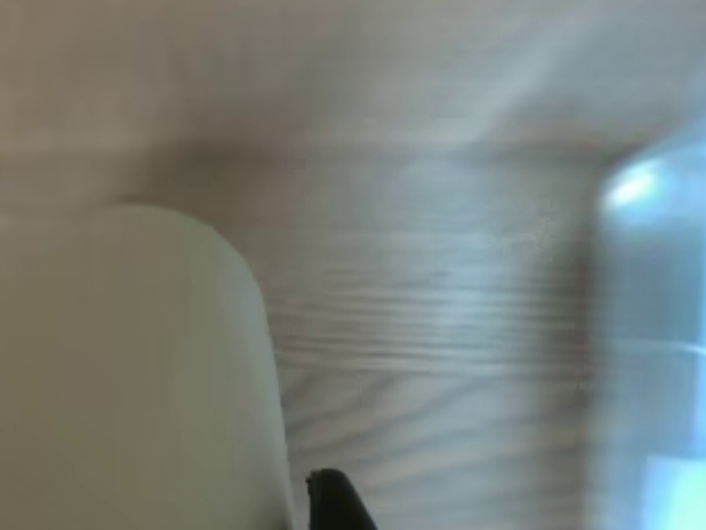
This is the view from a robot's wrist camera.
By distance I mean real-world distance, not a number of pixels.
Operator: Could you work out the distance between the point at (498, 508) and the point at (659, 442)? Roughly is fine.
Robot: Approximately 0.06 m.
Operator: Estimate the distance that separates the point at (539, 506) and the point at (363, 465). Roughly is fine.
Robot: Approximately 0.07 m.
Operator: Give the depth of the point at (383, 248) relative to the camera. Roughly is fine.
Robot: Approximately 0.28 m.
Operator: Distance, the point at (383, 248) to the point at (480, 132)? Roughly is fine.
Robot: Approximately 0.06 m.
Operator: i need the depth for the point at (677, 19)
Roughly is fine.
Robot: Approximately 0.27 m.
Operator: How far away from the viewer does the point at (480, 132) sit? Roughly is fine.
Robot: Approximately 0.28 m.
